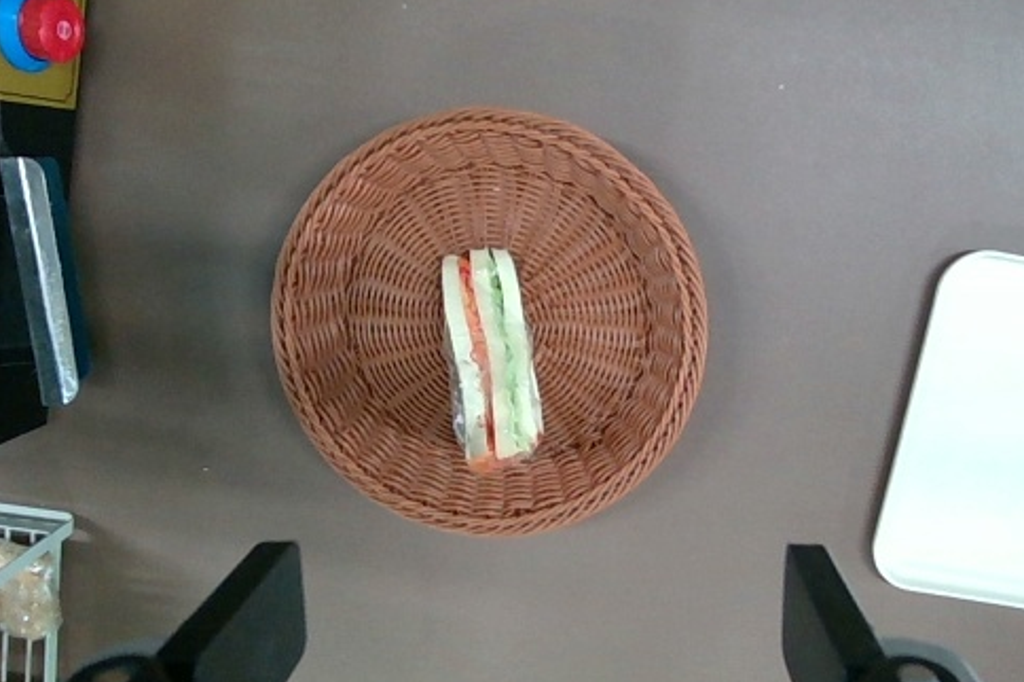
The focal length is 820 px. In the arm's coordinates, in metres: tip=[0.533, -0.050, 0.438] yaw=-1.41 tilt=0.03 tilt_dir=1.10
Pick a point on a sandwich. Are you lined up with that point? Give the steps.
Sandwich: pixel (489, 356)
Where the gripper would land: (605, 278)
Gap right in the picture: about -0.071 m
Gap up in the picture: about -0.040 m
Picture right, in the arm's axes = (cos(yaw), sin(yaw)) = (cos(-1.41), sin(-1.41)) = (0.160, -0.987)
Picture up, in the arm's axes = (-sin(yaw), cos(yaw)) = (0.987, 0.160)
Move = gap right * picture right + gap up * picture up = -0.071 * (0.160, -0.987) + (-0.040) * (0.987, 0.160) = (-0.051, 0.064) m
Goal = tip + move = (0.533, -0.050) + (-0.051, 0.064) = (0.482, 0.014) m
Distance to move = sqrt((-0.051)^2 + 0.064^2) = 0.082 m
Lined up (within 0.02 m)? 0.082 >= 0.02, so no
